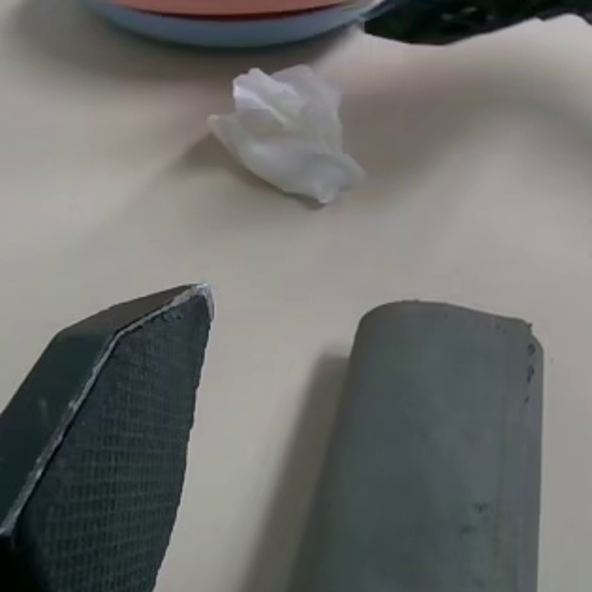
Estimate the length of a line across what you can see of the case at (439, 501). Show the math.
Real size ≈ 5.6 cm
Edge pixels: (314, 496), (540, 505)
Size in pixels = sqrt((540 - 314)^2 + (505 - 496)^2) = 226 px
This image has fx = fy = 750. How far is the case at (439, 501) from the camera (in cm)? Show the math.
Distance from the camera = focal length * real size / size in pixels = 750 * 5.6 / 226 = 18.6 cm
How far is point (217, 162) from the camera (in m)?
0.320
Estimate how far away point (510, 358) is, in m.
0.216
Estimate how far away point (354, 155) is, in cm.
33.1
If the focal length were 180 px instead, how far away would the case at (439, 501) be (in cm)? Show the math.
Distance from the camera = focal length * real size / size in pixels = 180 * 5.6 / 226 = 4.5 cm
